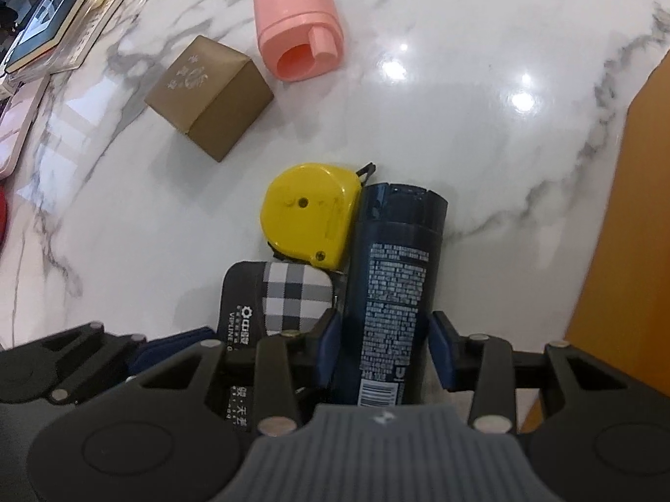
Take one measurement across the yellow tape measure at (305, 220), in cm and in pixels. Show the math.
Real span: about 5.1 cm
Edges: (295, 259), (321, 163)
Span in pixels = sqrt((321 - 295)^2 + (259 - 163)^2) = 99 px
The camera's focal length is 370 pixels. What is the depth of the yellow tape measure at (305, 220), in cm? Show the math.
Distance from the camera = focal length * real span / span in pixels = 370 * 5.1 / 99 = 19.1 cm
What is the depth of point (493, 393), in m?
0.07
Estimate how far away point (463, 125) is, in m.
0.21
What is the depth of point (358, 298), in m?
0.14
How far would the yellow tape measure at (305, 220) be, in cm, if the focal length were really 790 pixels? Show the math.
Distance from the camera = focal length * real span / span in pixels = 790 * 5.1 / 99 = 40.7 cm
